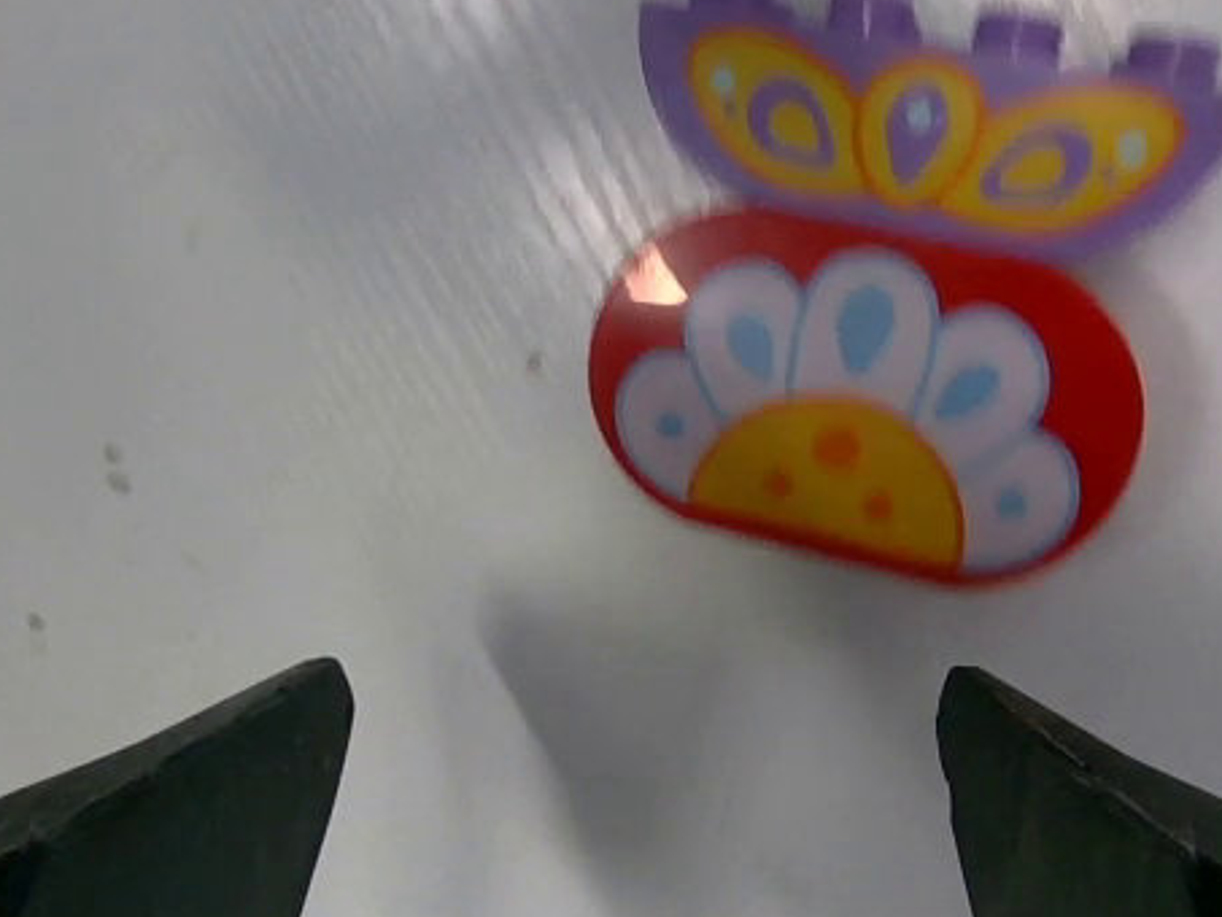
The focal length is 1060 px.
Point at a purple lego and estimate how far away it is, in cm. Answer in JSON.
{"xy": [845, 117], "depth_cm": 11.0}
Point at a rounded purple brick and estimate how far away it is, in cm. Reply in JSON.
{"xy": [1037, 28], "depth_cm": 13.0}
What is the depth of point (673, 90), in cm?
11.6
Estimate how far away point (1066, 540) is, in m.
0.118
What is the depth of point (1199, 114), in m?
0.102
